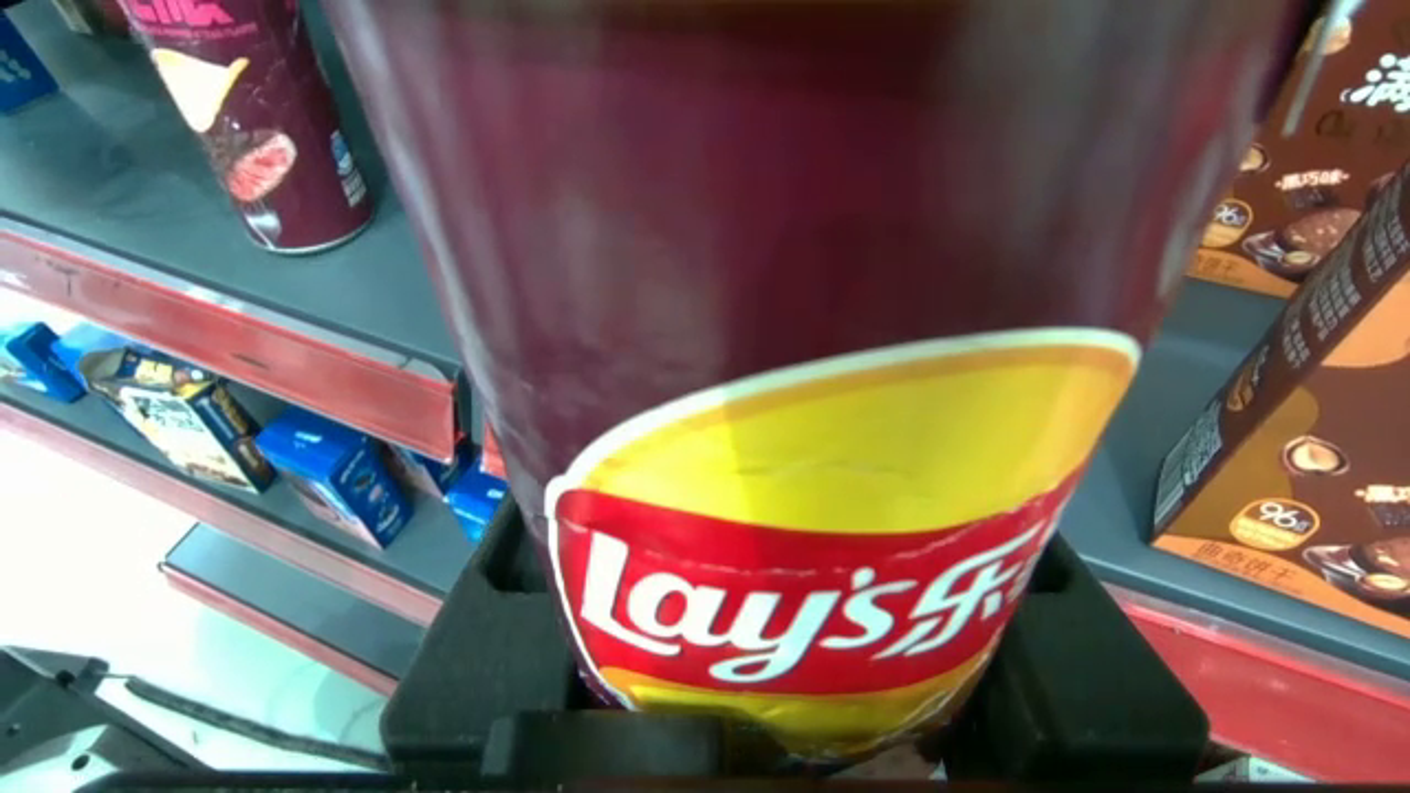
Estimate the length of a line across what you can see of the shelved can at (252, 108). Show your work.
True span: about 6.0 cm
Opposite edges: (202, 138), (320, 70)
Span in pixels = sqrt((320 - 202)^2 + (138 - 70)^2) = 136 px
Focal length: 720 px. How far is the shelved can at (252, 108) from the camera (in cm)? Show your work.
Distance = focal length * true span / span in pixels = 720 * 6.0 / 136 = 31.8 cm
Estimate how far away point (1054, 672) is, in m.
0.075
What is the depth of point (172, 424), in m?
0.683
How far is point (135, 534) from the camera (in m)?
1.237
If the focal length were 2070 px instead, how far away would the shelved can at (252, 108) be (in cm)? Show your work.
Distance = focal length * true span / span in pixels = 2070 * 6.0 / 136 = 91.3 cm
